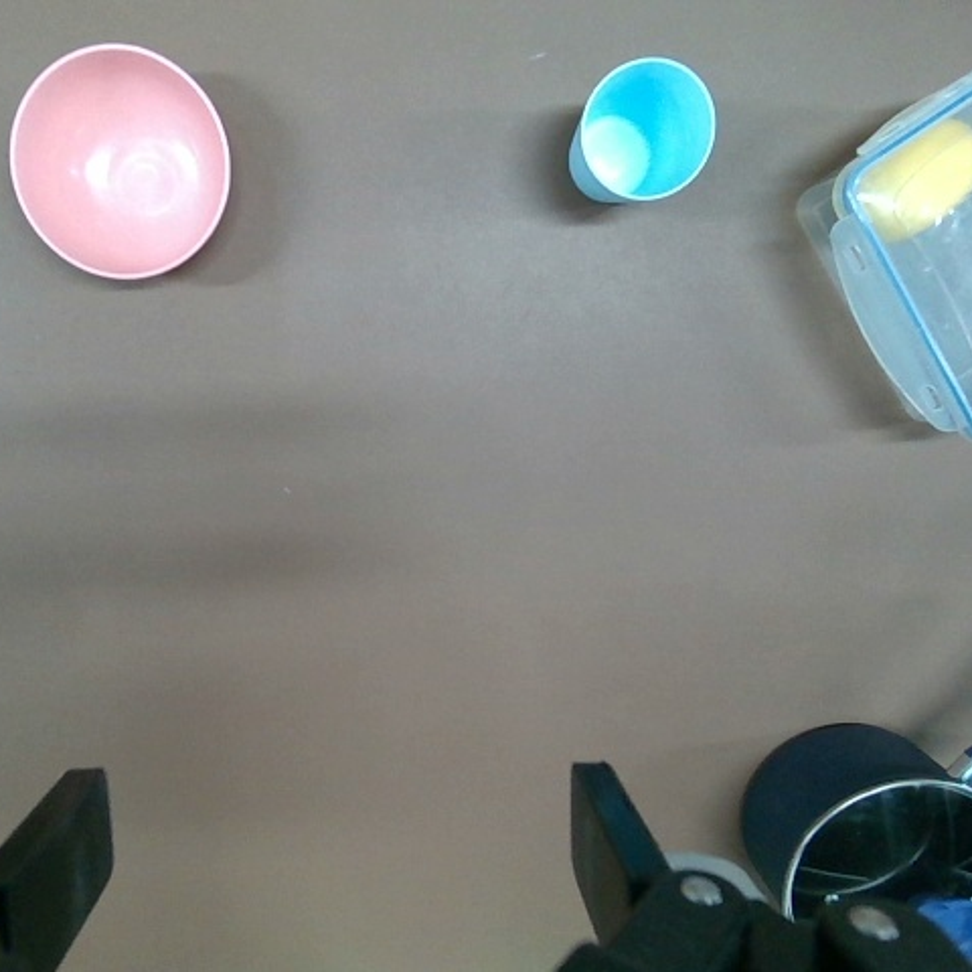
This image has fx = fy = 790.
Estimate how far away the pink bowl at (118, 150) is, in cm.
45.8
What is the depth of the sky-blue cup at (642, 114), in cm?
47.4
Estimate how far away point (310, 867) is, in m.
0.64
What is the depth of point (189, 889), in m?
0.64
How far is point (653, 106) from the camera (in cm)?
48.0
